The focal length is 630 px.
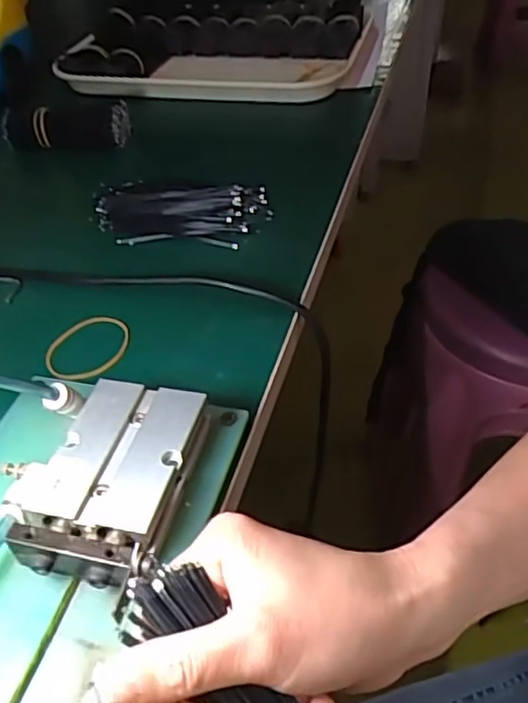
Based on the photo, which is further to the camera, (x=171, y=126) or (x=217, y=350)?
(x=171, y=126)

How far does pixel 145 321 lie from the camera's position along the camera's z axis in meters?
0.37

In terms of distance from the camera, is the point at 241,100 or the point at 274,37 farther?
the point at 274,37

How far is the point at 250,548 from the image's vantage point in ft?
0.73

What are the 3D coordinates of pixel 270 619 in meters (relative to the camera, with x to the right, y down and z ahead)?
(0.002, 0.086, 0.199)

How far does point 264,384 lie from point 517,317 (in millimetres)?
494

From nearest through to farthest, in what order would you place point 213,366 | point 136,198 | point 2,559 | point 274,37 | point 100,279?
point 2,559 → point 213,366 → point 100,279 → point 136,198 → point 274,37

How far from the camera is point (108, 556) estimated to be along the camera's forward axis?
232mm

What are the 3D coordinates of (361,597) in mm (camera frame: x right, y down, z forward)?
(33, 83, 210)

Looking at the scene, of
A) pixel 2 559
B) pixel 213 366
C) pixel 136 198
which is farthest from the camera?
pixel 136 198

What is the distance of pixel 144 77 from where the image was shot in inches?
23.56

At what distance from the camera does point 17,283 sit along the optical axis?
0.41m

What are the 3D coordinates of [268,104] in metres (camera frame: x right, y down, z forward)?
(0.004, -0.229, 0.594)

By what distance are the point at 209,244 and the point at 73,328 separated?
11.0cm

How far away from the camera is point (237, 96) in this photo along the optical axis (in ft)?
1.95

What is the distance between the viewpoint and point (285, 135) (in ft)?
1.95

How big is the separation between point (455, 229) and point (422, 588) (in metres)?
0.62

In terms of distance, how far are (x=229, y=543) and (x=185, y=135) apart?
48.3 centimetres

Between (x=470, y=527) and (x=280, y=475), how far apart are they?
0.46 m

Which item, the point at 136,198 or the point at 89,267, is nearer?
the point at 89,267

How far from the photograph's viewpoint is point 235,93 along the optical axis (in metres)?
0.59

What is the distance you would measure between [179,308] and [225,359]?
5.2cm

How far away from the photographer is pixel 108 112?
1.729 ft
